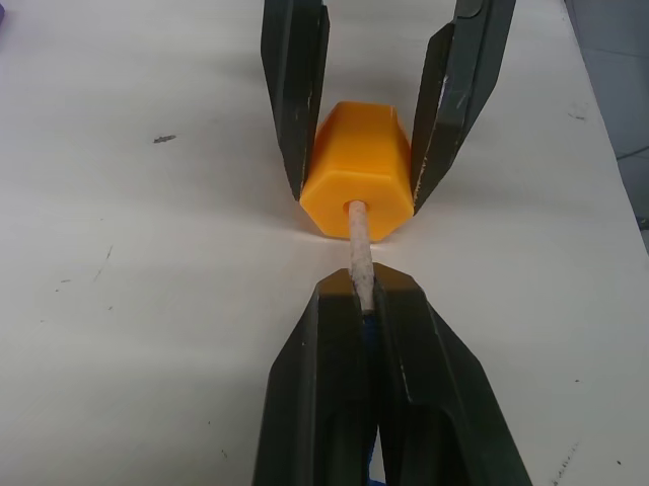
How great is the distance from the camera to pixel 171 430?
0.307 ft

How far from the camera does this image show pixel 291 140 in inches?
4.07

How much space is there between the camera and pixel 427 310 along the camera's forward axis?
2.85 inches

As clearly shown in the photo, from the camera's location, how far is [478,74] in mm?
93

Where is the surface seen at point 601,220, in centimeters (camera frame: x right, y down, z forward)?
(9.3, -0.7, 13.2)

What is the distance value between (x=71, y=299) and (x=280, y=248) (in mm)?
61

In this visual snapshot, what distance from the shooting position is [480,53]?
0.091 metres

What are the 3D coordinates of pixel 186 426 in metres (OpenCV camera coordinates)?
(-0.033, 0.044, 0.094)

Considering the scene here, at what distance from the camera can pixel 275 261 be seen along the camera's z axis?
0.120 meters

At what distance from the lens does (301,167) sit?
0.108 metres

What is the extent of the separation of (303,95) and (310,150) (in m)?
0.016

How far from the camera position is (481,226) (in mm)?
128

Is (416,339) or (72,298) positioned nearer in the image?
(416,339)

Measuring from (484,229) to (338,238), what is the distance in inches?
1.85

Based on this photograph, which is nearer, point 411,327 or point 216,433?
point 411,327

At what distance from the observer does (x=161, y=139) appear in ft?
0.464

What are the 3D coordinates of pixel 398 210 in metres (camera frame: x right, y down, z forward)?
(0.020, -0.009, 0.110)

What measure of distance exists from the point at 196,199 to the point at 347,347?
8.4 centimetres

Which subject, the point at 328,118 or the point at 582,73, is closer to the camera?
the point at 328,118

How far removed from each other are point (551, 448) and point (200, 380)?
89 millimetres

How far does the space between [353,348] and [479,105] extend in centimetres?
6.7

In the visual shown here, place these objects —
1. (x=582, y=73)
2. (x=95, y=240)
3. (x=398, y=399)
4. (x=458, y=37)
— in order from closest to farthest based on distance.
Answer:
1. (x=398, y=399)
2. (x=458, y=37)
3. (x=95, y=240)
4. (x=582, y=73)

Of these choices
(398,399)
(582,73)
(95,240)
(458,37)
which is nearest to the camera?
(398,399)
